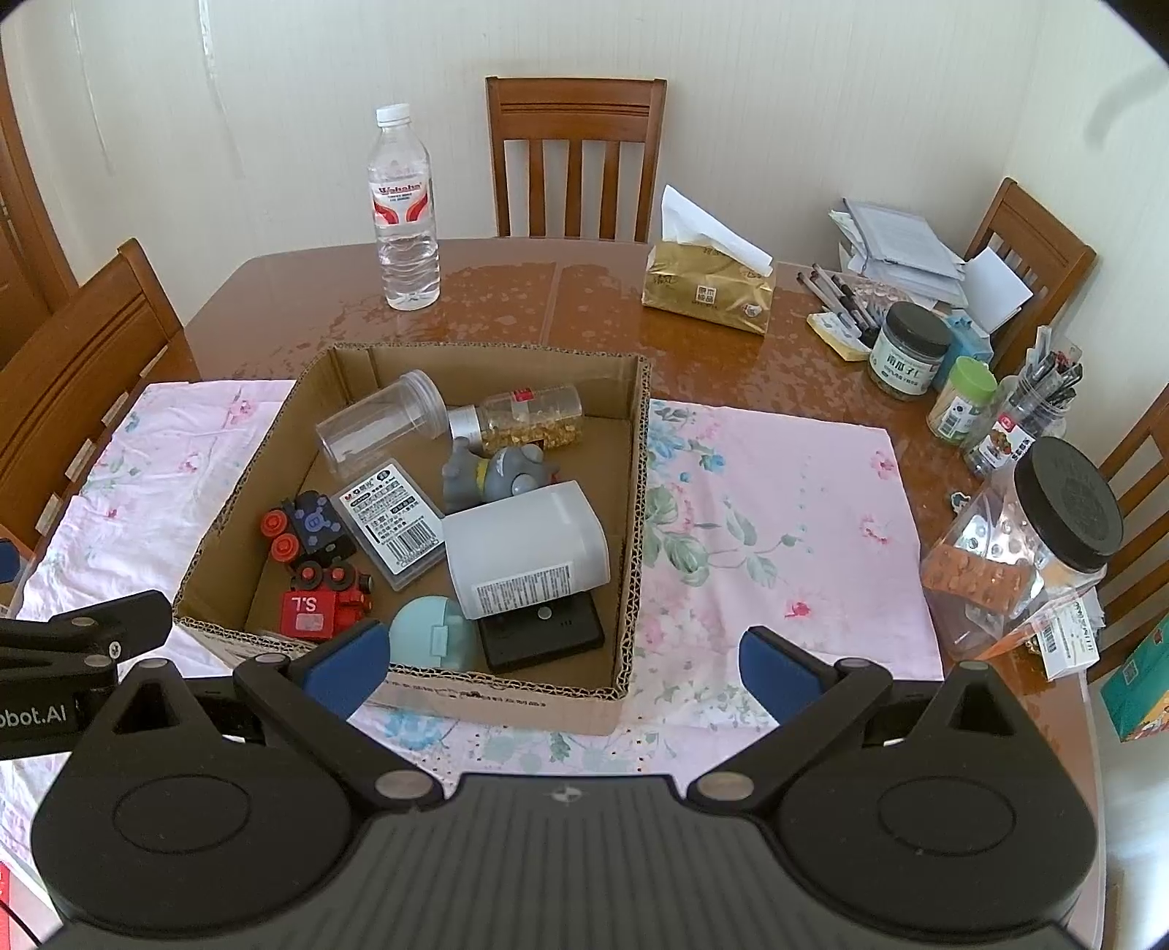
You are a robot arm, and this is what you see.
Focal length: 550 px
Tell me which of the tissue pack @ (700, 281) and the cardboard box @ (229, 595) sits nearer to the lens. the cardboard box
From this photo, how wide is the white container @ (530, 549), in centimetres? 8.2 centimetres
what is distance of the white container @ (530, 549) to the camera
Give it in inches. 11.1 inches
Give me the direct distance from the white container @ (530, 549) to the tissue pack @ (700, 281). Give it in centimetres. 35.1 centimetres
